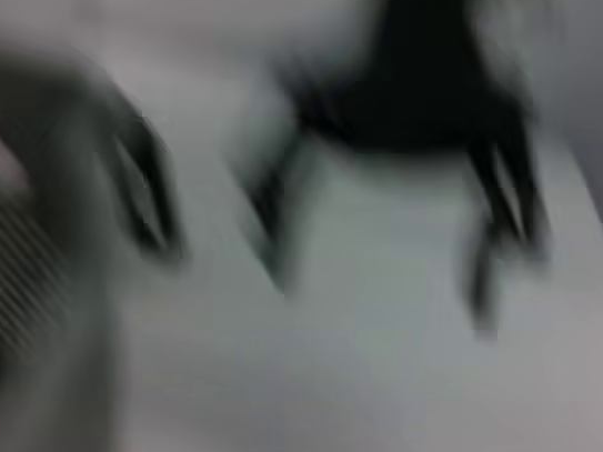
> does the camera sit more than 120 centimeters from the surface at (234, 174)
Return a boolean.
false
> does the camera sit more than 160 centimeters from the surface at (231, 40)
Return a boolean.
false
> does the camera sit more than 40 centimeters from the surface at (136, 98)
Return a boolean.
true
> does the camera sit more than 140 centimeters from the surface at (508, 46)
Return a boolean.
false
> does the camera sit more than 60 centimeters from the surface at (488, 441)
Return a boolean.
false
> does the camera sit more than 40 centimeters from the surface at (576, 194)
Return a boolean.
true
